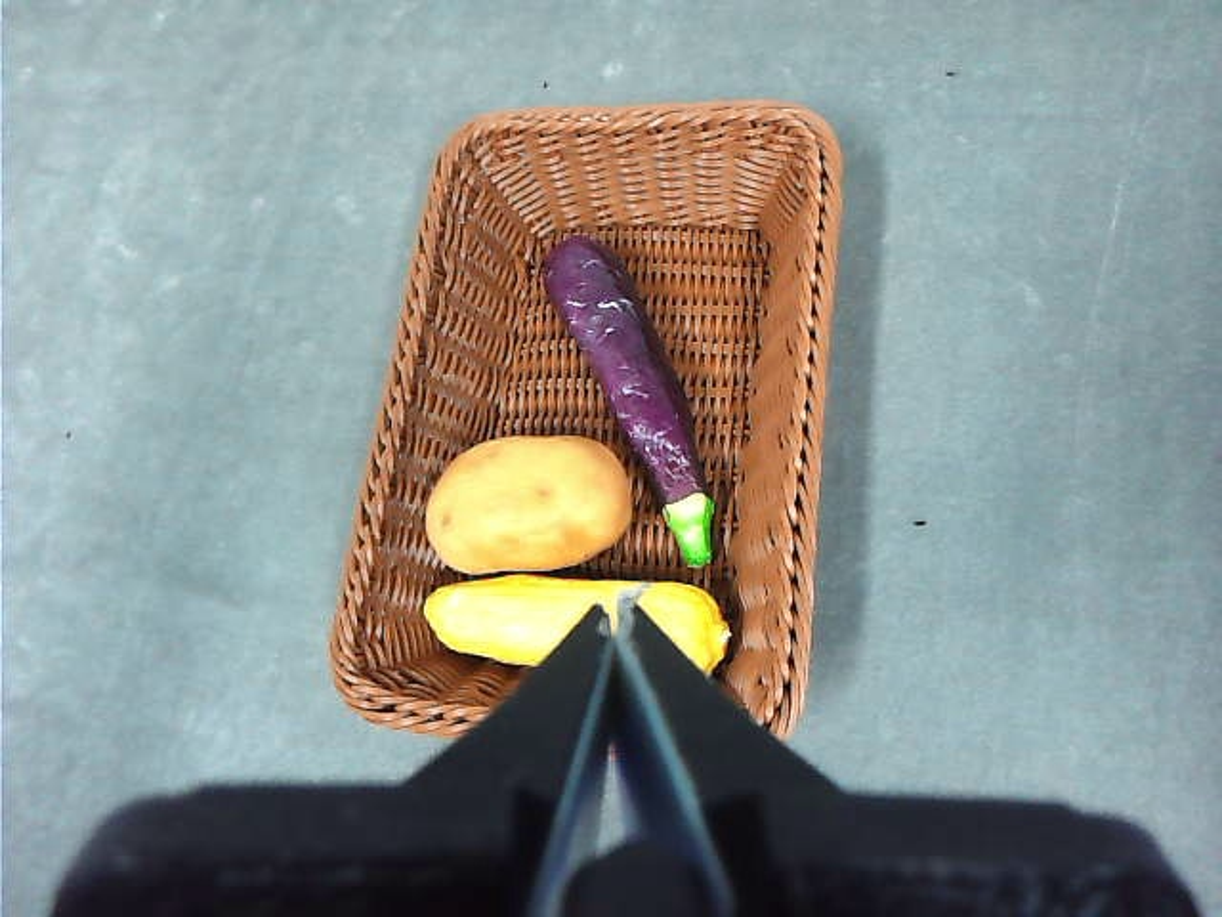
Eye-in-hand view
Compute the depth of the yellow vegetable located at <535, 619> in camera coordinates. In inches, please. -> 14.1in from the camera.
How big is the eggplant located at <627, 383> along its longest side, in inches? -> Looks like 6.1in.
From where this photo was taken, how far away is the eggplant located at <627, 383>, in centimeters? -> Around 38.4cm.
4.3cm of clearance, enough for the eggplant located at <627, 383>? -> yes
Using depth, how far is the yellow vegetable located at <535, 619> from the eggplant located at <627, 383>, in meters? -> I get 0.111m.
